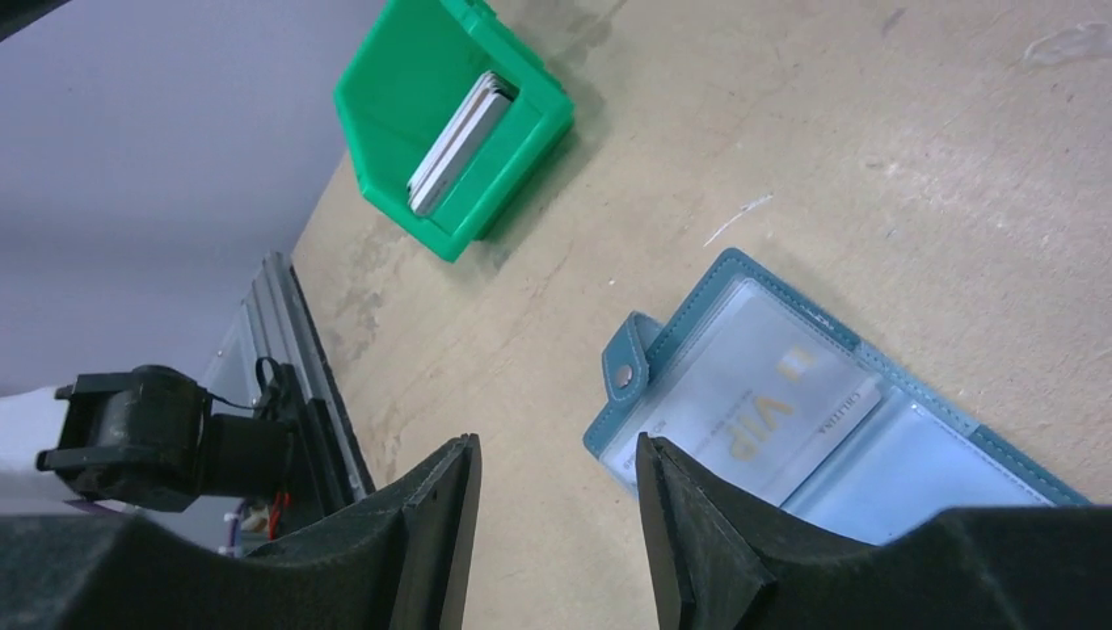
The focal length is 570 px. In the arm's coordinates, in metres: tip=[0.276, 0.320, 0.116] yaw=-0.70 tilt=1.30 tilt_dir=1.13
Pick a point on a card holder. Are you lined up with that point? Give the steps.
Card holder: at (754, 381)
Spot straight below the gripper: (741, 464)
Gap right in the image ≈ 0.017 m
Gap up in the image ≈ 0.026 m
Image right, in the arm's axes = (cos(yaw), sin(yaw)) = (cos(-0.70), sin(-0.70)) = (0.765, -0.644)
Image up, in the arm's axes = (-sin(yaw), cos(yaw)) = (0.644, 0.765)
Move = gap right × image right + gap up × image up = 0.017 × (0.765, -0.644) + 0.026 × (0.644, 0.765) = (0.030, 0.009) m
New position = tip + move = (0.276, 0.320) + (0.030, 0.009) = (0.306, 0.329) m
Distance to move = √(0.030² + 0.009²) = 0.031 m
Lined up (within 0.02 m)? 0.031 ≥ 0.02, so no
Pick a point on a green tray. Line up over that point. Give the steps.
Green tray: at (438, 40)
Spot straight below the gripper: (741, 464)
Gap right in the image ≈ -0.173 m
Gap up in the image ≈ 0.313 m
Image right, in the arm's axes = (cos(yaw), sin(yaw)) = (cos(-0.70), sin(-0.70)) = (0.765, -0.644)
Image up, in the arm's axes = (-sin(yaw), cos(yaw)) = (0.644, 0.765)
Move = gap right × image right + gap up × image up = -0.173 × (0.765, -0.644) + 0.313 × (0.644, 0.765) = (0.069, 0.351) m
New position = tip + move = (0.276, 0.320) + (0.069, 0.351) = (0.345, 0.671) m
Distance to move = √(0.069² + 0.351²) = 0.358 m
Lined up before moving (within 0.02 m)? 0.358 ≥ 0.02, so no
